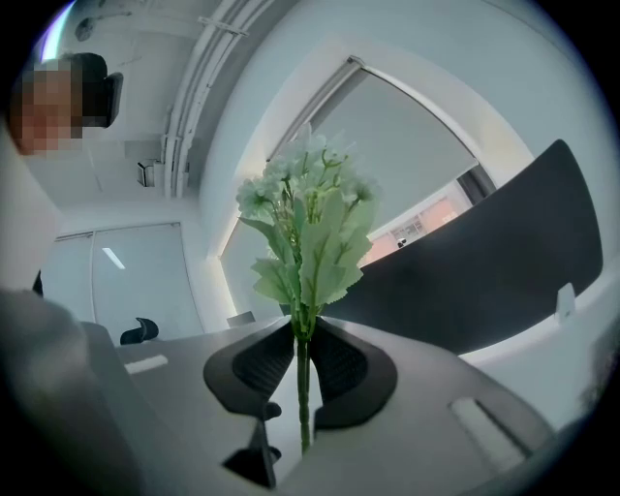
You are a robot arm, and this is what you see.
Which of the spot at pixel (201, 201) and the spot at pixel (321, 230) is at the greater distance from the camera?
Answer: The spot at pixel (201, 201).
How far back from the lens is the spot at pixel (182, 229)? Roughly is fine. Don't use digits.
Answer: One hundred fifty-two centimetres.
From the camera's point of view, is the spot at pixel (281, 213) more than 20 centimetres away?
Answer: No.
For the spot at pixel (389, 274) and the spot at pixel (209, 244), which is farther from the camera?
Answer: The spot at pixel (209, 244).
